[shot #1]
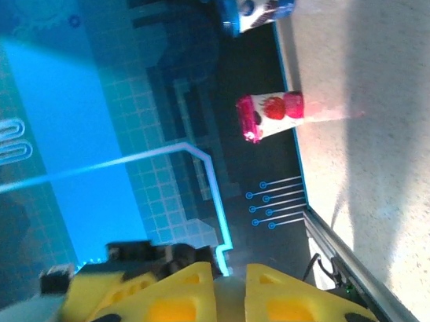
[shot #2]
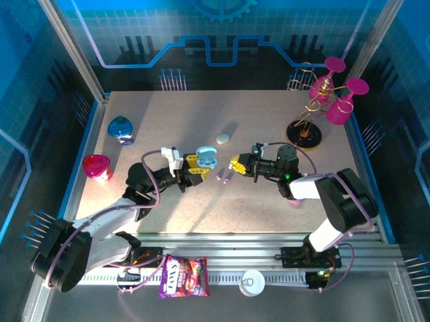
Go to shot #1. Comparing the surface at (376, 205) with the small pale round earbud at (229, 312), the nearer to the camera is the small pale round earbud at (229, 312).
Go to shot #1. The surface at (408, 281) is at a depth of 30 cm.
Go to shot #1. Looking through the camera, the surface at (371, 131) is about 32 cm away.
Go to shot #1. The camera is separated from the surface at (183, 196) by 77 cm.
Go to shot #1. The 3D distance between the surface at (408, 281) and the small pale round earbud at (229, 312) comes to 30 cm.
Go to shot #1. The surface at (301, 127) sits 61 cm from the camera.
